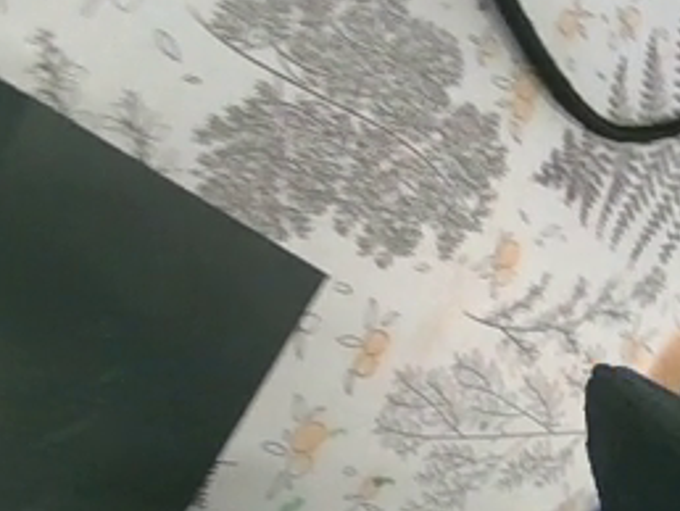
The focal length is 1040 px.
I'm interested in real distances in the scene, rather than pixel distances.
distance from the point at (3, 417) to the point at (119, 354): 3 centimetres.
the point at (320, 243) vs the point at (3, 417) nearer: The point at (3, 417).
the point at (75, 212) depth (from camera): 22 centimetres.
